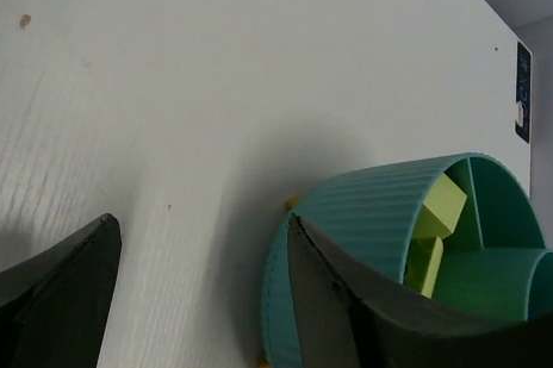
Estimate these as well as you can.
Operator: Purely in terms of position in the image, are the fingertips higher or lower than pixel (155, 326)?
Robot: The fingertips are higher in the image.
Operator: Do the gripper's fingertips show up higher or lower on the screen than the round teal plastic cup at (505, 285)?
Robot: In the image, the gripper's fingertips appear higher than the round teal plastic cup at (505, 285).
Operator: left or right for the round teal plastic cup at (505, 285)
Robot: Easy: right.
